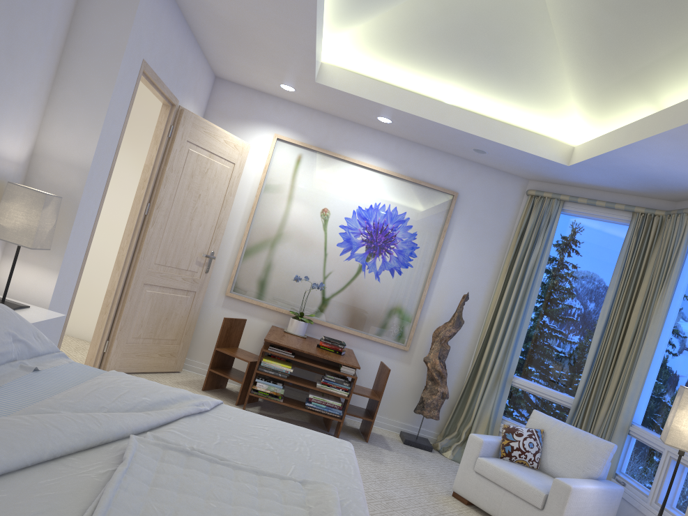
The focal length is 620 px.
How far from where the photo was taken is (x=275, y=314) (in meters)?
5.40

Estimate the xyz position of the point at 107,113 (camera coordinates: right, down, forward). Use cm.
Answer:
(-124, -76, 327)

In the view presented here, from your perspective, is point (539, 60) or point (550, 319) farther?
point (550, 319)

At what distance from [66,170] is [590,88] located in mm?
3317

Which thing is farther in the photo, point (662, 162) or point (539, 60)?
point (539, 60)

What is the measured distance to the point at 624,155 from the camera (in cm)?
402

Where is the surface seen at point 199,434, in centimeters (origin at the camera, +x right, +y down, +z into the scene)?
(-53, 64, 221)

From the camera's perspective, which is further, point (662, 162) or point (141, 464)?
point (662, 162)

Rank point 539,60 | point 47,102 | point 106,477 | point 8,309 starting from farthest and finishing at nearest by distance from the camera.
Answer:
point 539,60, point 47,102, point 8,309, point 106,477

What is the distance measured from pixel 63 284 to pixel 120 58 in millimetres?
1237

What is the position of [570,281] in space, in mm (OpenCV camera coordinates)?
(1898, 197, 5171)

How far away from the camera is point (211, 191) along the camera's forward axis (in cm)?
497

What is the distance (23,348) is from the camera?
249 centimetres

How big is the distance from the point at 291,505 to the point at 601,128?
3.70m

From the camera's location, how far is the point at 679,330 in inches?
169

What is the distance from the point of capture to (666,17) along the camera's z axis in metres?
3.20

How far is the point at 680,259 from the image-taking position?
4371 millimetres

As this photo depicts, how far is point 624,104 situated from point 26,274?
146 inches

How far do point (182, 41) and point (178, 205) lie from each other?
1.17 metres

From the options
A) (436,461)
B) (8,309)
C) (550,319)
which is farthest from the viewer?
(550,319)

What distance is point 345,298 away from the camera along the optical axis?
542 centimetres

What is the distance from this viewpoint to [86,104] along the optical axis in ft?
10.7

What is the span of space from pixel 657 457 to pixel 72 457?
3.67 meters
